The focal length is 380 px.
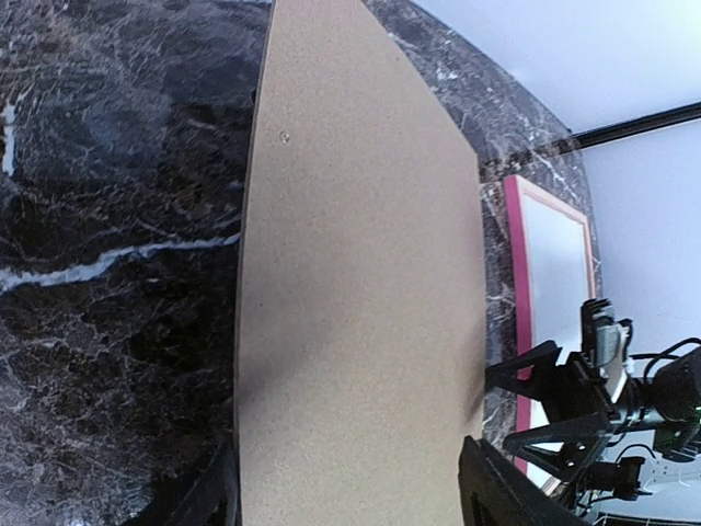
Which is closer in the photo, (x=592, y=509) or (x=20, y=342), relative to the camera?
(x=20, y=342)

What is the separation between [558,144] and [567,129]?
14.8cm

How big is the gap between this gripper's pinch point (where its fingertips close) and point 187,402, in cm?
11.6

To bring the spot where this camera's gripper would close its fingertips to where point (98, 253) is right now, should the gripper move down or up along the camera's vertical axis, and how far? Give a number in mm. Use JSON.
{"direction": "up", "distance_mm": 59}

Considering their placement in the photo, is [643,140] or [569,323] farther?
[643,140]

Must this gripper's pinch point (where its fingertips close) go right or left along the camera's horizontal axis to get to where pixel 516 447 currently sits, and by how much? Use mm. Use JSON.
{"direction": "right", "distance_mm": 137}

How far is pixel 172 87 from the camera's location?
18.6cm

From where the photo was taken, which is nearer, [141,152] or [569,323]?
[141,152]

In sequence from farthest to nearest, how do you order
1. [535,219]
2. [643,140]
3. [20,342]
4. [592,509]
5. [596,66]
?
[643,140] > [592,509] > [596,66] > [535,219] > [20,342]

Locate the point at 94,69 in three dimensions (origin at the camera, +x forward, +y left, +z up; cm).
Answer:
(15.7, 13.5, 10.7)

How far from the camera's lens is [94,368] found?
0.147 m

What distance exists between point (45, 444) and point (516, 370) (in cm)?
37.7

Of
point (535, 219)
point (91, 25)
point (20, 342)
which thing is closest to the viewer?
point (20, 342)

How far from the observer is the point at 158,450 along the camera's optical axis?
0.521 feet

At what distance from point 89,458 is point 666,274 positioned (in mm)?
1022

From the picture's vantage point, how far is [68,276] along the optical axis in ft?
0.474

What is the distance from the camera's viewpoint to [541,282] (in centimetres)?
45.4

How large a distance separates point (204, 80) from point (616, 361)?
14.60 inches

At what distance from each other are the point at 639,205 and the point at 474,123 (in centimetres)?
64.7

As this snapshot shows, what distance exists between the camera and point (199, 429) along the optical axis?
6.87 inches

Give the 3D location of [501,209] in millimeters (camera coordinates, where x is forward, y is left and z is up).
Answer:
(402, -184, 63)

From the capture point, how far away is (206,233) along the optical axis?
19.2 centimetres

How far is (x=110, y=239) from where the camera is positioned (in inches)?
6.27

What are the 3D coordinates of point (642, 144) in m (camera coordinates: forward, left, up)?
(0.685, -0.742, 0.296)

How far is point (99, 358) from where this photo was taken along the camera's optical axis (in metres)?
0.149

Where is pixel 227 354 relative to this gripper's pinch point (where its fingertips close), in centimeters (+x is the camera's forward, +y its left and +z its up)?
(9.8, 6.3, 0.6)

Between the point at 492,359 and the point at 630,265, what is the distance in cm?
66.3
